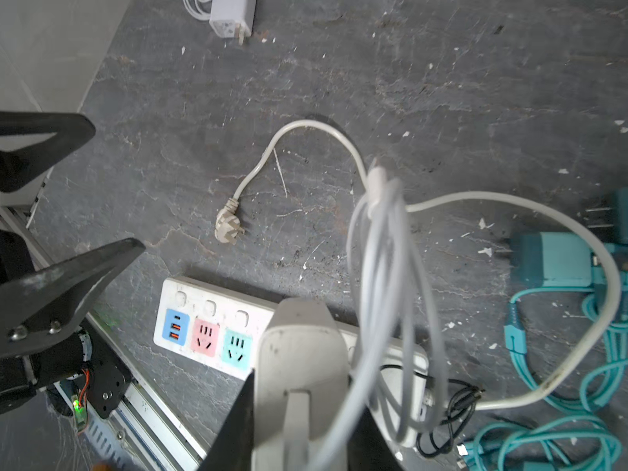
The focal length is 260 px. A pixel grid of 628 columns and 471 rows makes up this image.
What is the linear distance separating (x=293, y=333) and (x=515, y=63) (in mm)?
322

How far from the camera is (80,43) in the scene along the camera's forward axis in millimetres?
446

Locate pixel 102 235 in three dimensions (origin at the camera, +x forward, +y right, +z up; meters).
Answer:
(0.389, -0.324, 0.000)

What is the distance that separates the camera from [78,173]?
0.412m

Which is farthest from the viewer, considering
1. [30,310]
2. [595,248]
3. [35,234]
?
[35,234]

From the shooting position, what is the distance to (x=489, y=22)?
0.874 ft

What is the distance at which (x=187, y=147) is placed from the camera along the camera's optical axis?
35.6cm

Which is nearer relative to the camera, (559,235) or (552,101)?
(559,235)

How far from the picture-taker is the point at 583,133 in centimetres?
24.1

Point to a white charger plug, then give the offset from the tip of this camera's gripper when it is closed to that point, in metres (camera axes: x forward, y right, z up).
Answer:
(300,358), offset (-0.021, 0.001, 0.019)

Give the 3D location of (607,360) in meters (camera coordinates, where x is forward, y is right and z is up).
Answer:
(0.226, 0.238, -0.095)

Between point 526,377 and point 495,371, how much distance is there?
0.022 m

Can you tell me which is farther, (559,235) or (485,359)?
(485,359)

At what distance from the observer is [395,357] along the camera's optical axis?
0.817ft

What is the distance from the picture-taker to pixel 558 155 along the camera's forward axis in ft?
0.802

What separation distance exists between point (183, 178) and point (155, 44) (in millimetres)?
206

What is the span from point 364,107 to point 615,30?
0.213 m

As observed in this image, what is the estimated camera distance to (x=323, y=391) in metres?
0.073
